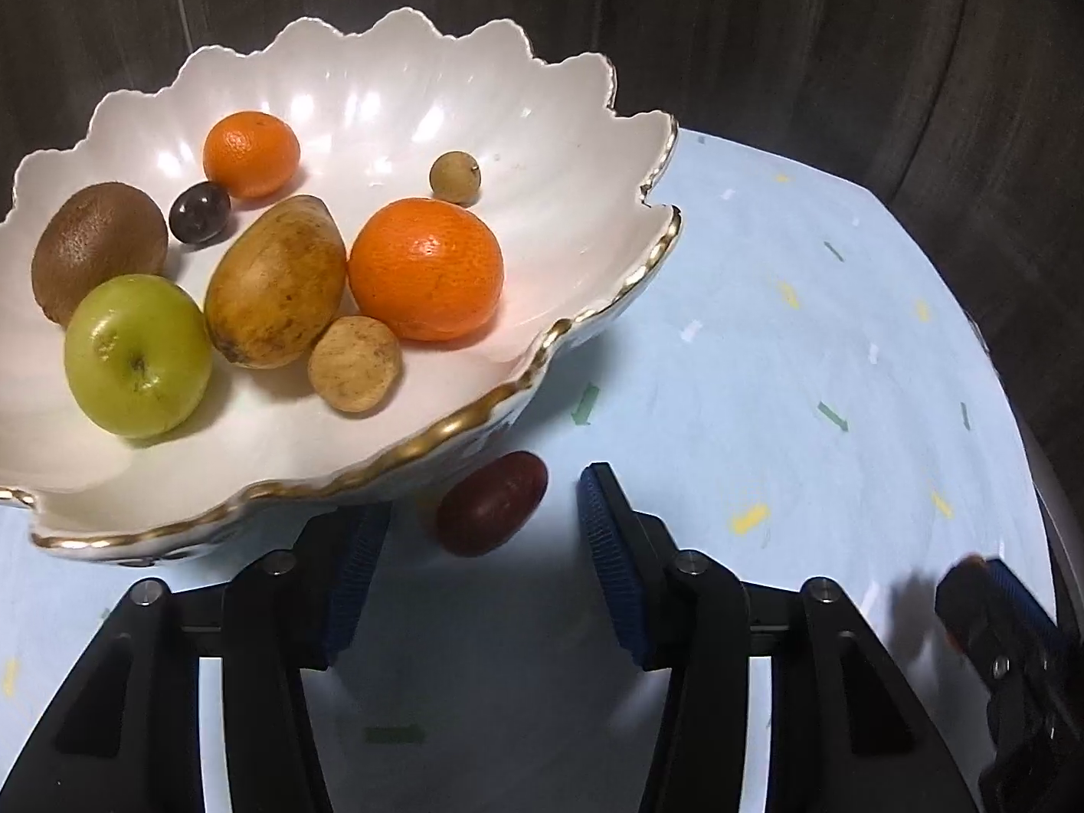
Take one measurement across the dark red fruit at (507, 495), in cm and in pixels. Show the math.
Real span ≈ 3.4 cm
Edge pixels: (436, 543), (547, 469)
Apparent span = √((547 - 436)² + (543 - 469)²) = 133 px
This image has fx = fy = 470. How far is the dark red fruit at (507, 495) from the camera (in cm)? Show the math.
Distance = focal length · real span / apparent span = 470 · 3.4 / 133 = 12.0 cm
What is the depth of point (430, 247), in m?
0.12
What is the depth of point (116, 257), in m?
0.13
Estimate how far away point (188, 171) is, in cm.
20.6
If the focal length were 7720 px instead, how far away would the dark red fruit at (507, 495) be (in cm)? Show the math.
Distance = focal length · real span / apparent span = 7720 · 3.4 / 133 = 197.4 cm
